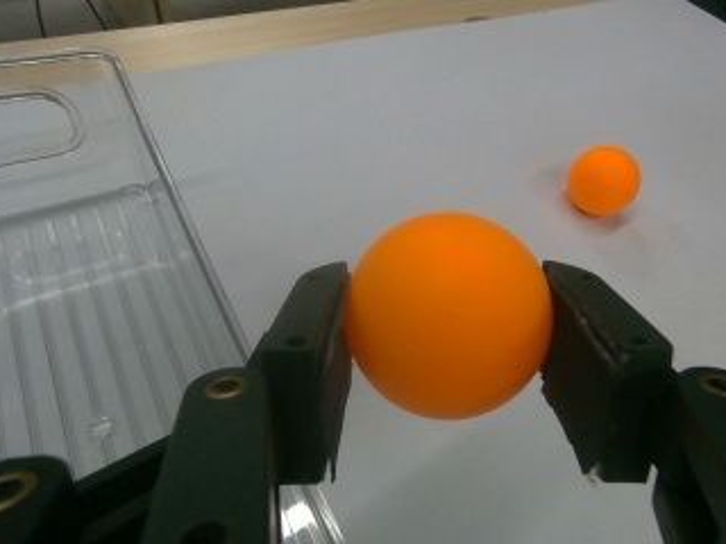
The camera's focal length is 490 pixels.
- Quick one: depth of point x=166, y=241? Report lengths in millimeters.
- That's 244 mm.
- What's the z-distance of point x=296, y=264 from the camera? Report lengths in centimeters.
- 24.4 cm from the camera.
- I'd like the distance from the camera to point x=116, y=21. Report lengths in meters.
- About 1.287 m from the camera.
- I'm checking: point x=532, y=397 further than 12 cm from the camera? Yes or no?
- Yes
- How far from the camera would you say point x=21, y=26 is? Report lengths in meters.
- Roughly 1.136 m from the viewpoint.
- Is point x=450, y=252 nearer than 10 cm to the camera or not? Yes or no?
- Yes
